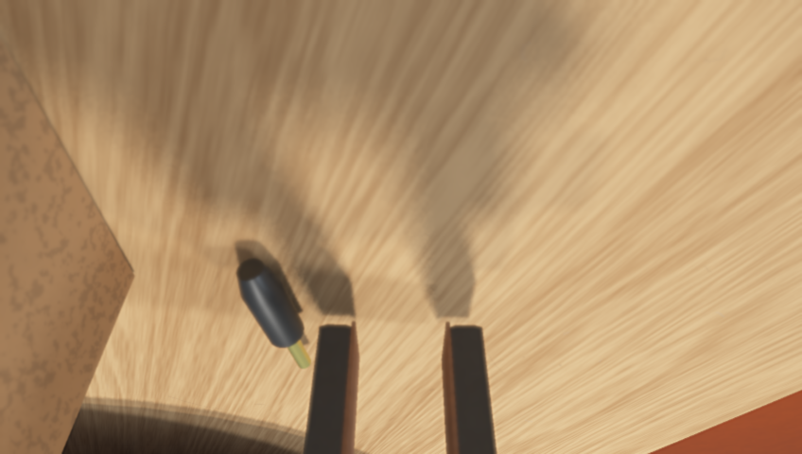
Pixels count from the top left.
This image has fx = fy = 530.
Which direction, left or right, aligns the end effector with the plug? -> left
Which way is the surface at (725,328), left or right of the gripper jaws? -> right
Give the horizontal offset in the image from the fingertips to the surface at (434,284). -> 0.8 centimeters to the right
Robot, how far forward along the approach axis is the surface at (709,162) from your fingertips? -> around 0.7 centimeters
